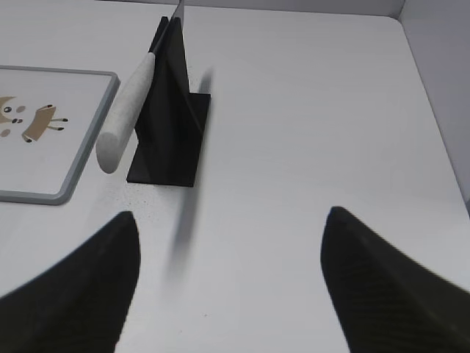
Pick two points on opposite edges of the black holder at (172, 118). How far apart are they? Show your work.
Physical span ~ 16.9 cm
Opposite edges: (159, 184), (184, 51)
Span in the image = sqrt((184 - 159)**2 + (184 - 51)**2) = 135 px
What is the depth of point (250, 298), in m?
0.34
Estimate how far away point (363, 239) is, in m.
0.10
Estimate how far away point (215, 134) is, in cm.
46.8
